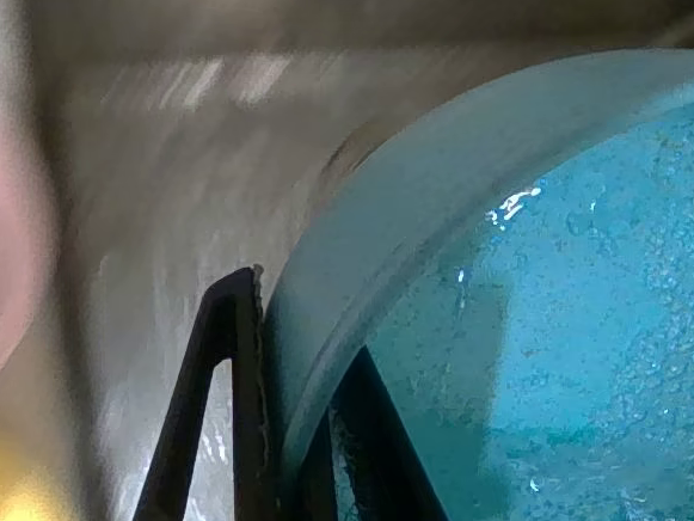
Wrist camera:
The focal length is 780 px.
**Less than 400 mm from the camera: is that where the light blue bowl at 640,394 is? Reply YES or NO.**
YES

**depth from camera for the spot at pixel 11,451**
291 mm

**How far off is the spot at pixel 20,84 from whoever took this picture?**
334 mm

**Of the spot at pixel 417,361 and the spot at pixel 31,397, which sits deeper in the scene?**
the spot at pixel 31,397

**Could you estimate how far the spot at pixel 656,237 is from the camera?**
160 mm

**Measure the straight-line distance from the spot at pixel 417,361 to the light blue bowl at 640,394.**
48 mm

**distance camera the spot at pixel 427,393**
165 mm

